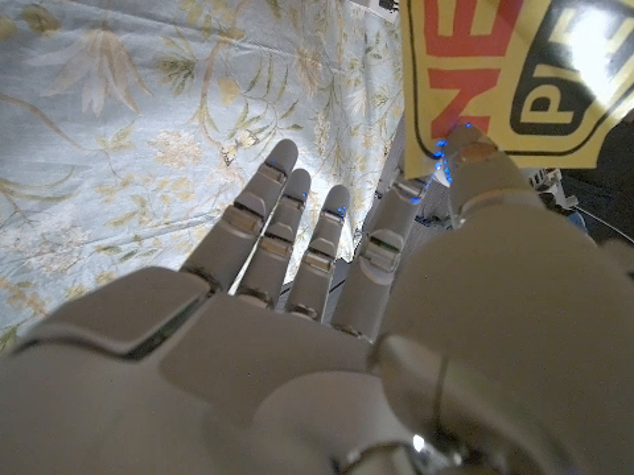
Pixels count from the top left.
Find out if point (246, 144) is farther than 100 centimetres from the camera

no

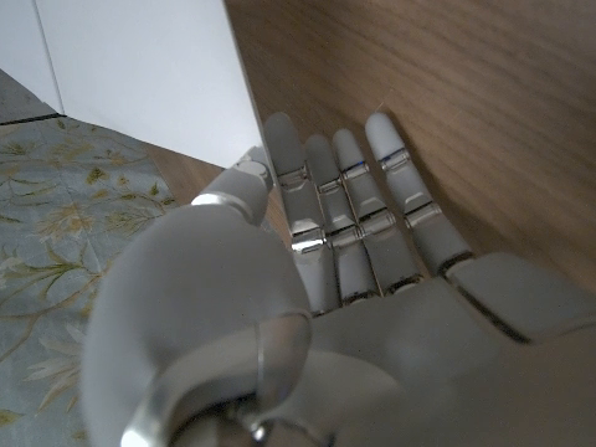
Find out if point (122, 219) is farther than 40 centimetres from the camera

yes

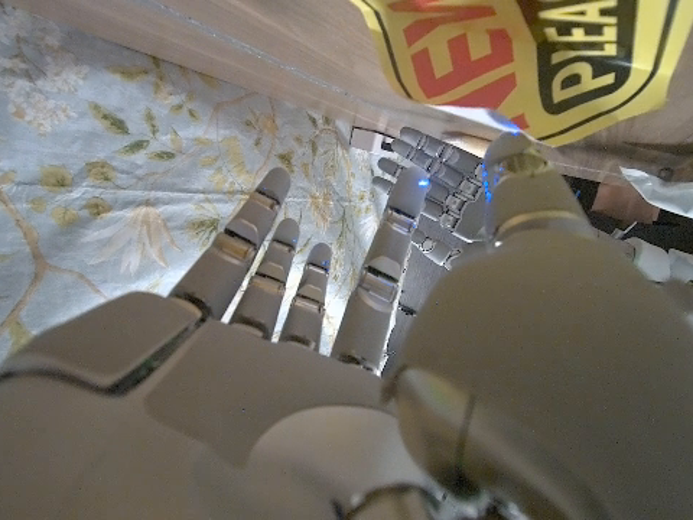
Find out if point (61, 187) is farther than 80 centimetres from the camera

no

